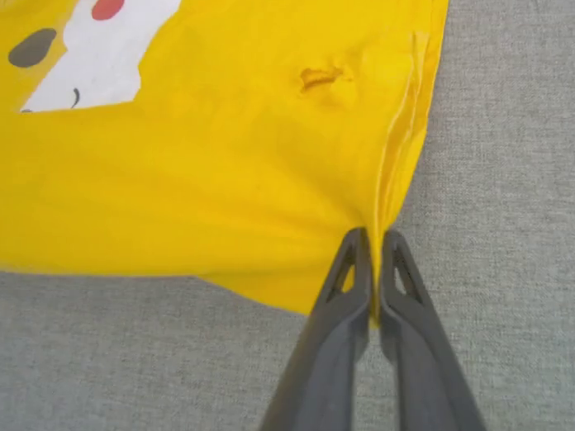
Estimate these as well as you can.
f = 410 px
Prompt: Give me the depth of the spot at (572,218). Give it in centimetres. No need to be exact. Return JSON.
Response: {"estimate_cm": 14}

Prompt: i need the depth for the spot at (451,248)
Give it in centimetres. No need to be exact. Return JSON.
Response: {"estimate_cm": 15}

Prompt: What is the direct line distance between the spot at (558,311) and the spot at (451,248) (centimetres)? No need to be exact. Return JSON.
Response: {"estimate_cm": 4}

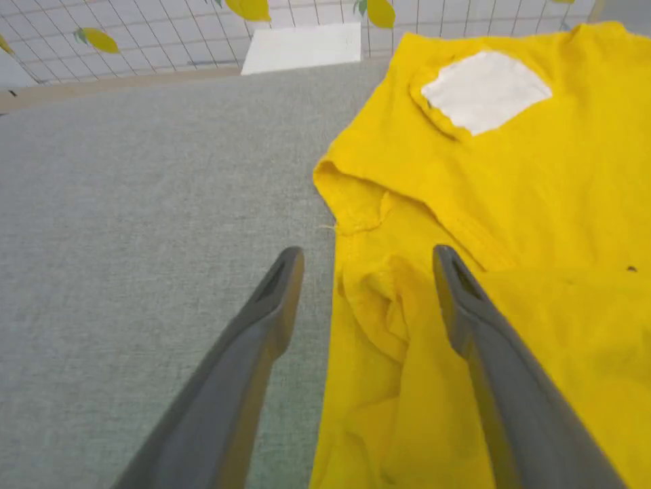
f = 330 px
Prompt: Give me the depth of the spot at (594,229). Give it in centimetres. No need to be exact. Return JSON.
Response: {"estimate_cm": 14}

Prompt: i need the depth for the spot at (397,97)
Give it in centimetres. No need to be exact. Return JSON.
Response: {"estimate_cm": 19}

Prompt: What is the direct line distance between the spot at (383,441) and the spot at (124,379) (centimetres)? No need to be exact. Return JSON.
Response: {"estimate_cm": 11}

